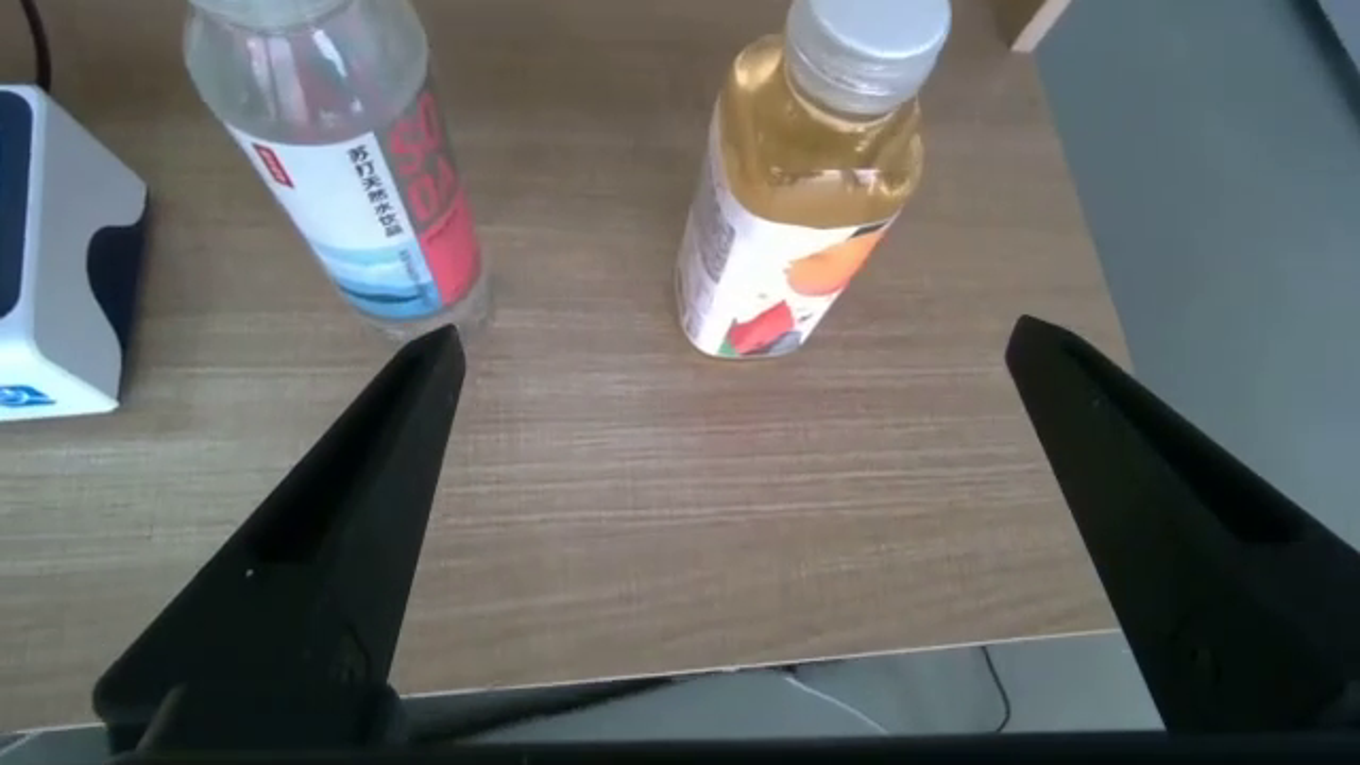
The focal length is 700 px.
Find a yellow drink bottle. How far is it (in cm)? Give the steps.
Pixel: (808, 192)
Endpoints: (708, 149), (908, 197)
Apparent size = √((908 - 708)² + (197 - 149)²) = 206 px
Real size ≈ 6.3 cm
Depth = focal length · real size / apparent size = 700 · 6.3 / 206 = 21.4 cm
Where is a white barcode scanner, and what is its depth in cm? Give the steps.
Pixel: (52, 253)
Endpoints: (74, 120), (74, 415)
Apparent size = 415 - 120 = 295 px
Real size ≈ 11.5 cm
Depth = focal length · real size / apparent size = 700 · 11.5 / 295 = 27.3 cm
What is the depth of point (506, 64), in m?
0.373
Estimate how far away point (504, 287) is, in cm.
32.8
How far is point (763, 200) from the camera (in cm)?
20.9
